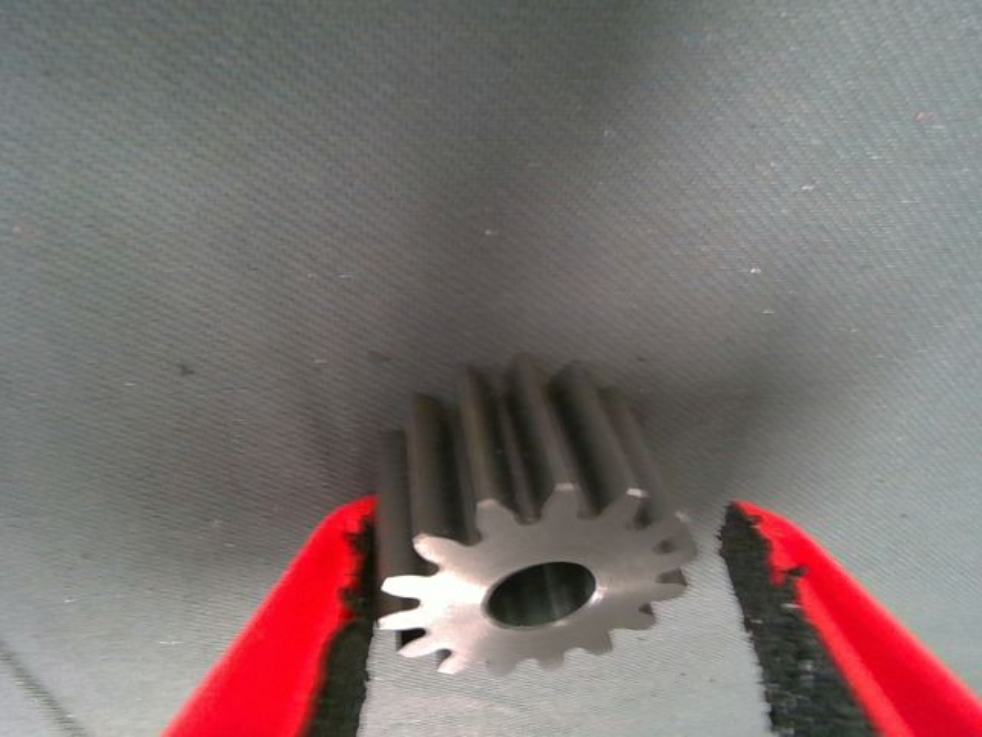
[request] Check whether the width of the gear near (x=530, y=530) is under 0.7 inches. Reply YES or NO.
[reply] NO
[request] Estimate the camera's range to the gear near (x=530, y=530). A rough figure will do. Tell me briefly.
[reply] It's about 3 inches away.
